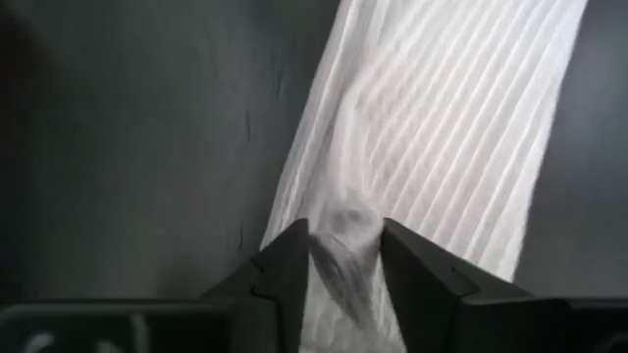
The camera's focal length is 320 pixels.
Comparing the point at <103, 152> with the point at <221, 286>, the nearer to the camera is the point at <221, 286>.
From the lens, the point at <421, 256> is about 7.6 cm away.
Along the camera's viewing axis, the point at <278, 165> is 14.2 cm out.
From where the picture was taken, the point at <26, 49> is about 14.2 cm away.
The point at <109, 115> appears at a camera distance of 14.0 cm.
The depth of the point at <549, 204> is 15.2 cm.
